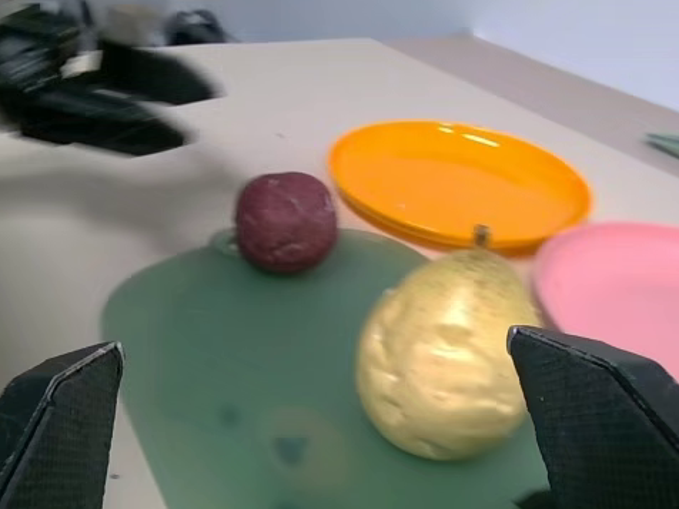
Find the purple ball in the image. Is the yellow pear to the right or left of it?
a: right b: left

a

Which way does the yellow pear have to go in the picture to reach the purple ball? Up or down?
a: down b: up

b

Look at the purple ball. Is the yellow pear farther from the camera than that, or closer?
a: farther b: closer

b

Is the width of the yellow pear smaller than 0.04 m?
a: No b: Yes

a

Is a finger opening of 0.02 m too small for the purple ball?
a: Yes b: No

a

